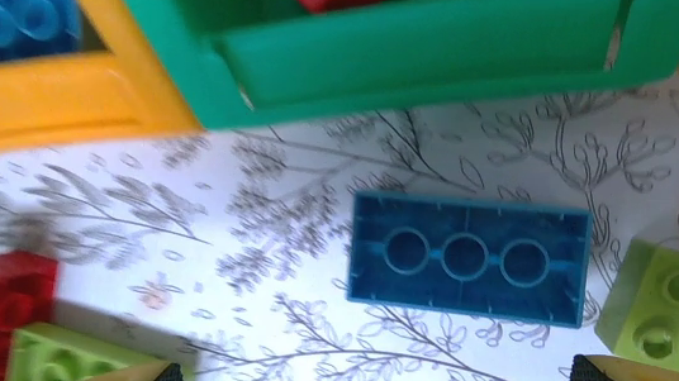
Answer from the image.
Query: Which is farther out, the green container @ (459,36) or the blue studded plastic brick @ (473,257)?
Result: The blue studded plastic brick is farther.
Query: Grasp planning: width of the blue studded plastic brick @ (473,257)?
Result: Close to 3.1 centimeters.
Query: How long is the blue studded plastic brick @ (473,257) please?
Result: Roughly 6.3 centimeters at its longest.
